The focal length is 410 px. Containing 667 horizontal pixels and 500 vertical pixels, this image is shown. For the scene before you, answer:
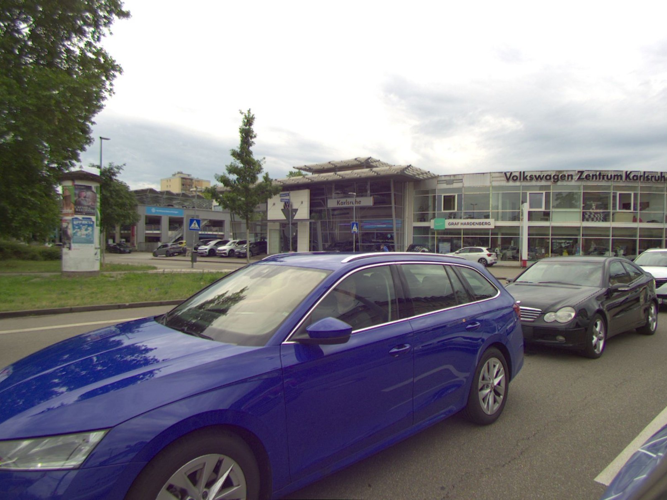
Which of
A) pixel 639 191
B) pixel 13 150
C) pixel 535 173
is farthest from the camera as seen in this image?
pixel 639 191

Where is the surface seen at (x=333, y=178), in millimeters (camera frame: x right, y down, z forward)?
(3, -6118, 36773)

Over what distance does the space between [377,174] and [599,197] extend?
17288 millimetres

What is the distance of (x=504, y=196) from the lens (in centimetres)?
3511

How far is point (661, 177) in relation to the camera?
107ft

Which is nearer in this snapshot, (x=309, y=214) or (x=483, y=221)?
(x=483, y=221)

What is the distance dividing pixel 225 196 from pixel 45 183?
15.9 m

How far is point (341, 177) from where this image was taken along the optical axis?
36.3 metres

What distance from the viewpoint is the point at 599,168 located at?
32188mm

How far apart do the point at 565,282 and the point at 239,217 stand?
39.1 ft

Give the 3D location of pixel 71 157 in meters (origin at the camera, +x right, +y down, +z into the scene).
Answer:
(-15.78, -5.36, 24.35)

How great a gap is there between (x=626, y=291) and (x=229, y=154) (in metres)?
13.9

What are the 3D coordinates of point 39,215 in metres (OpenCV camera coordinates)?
(-16.24, -1.82, 22.28)

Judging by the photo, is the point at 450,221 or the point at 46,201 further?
the point at 450,221

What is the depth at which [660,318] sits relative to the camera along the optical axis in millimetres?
9313

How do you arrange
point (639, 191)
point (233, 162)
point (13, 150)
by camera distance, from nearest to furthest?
point (233, 162)
point (13, 150)
point (639, 191)

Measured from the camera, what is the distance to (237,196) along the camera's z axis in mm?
16826

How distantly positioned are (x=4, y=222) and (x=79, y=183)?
9.66 m

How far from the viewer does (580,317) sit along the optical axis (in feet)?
18.9

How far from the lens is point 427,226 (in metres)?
37.1

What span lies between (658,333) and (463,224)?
2753 cm

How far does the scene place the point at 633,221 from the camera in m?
32.4

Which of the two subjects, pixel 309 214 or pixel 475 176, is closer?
pixel 475 176
